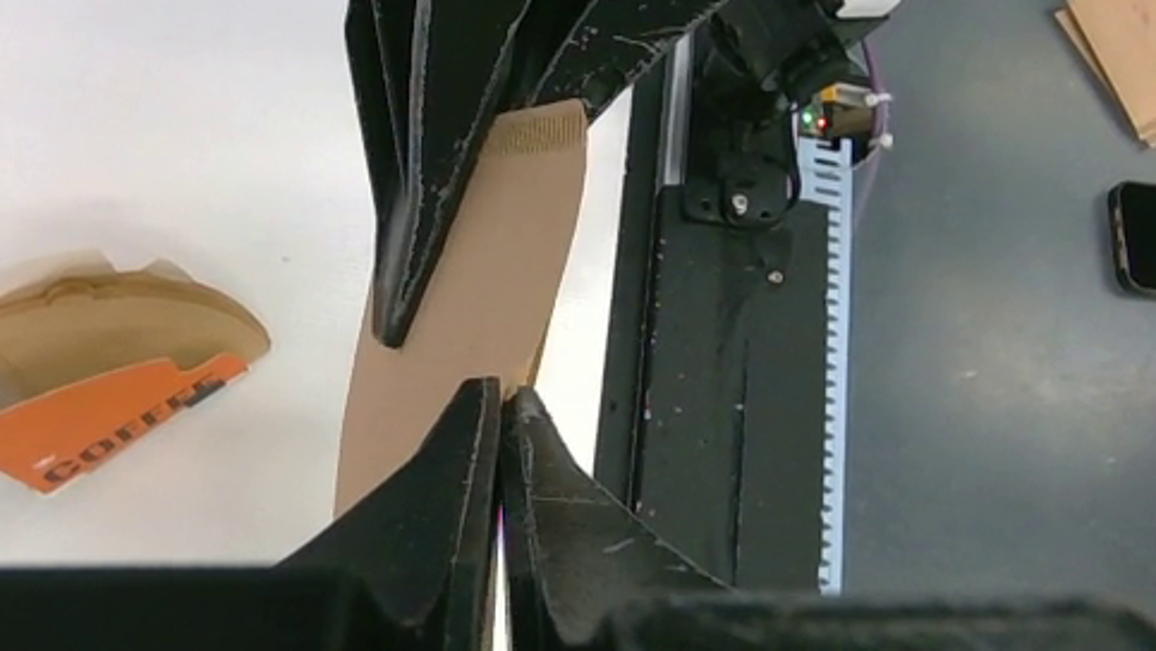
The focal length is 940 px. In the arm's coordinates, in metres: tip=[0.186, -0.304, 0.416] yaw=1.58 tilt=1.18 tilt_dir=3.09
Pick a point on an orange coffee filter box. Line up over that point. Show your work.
Orange coffee filter box: pixel (51, 362)
Spot straight below the gripper: (412, 538)
Gap right in the image ≈ -0.176 m
Gap up in the image ≈ 0.075 m
Image right, in the arm's axes = (cos(yaw), sin(yaw)) = (cos(1.58), sin(1.58)) = (-0.009, 1.000)
Image up, in the arm's axes = (-sin(yaw), cos(yaw)) = (-1.000, -0.009)
Move = gap right × image right + gap up × image up = -0.176 × (-0.009, 1.000) + 0.075 × (-1.000, -0.009) = (-0.073, -0.177) m
Target = tip + move = (0.186, -0.304) + (-0.073, -0.177) = (0.113, -0.481) m
Distance to move = √((-0.073)² + (-0.177)²) = 0.191 m
Lined up before moving (within 0.02 m)? 0.191 ≥ 0.02, so no
